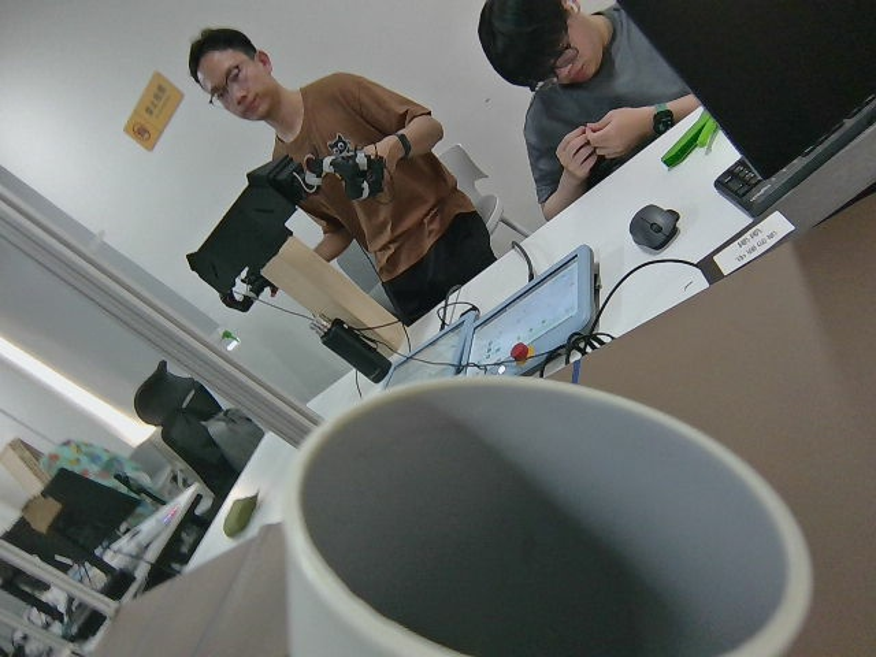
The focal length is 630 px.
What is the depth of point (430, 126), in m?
1.749
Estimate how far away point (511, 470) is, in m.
0.150
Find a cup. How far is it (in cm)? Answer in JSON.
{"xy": [482, 516], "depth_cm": 15.3}
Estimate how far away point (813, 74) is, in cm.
55.4
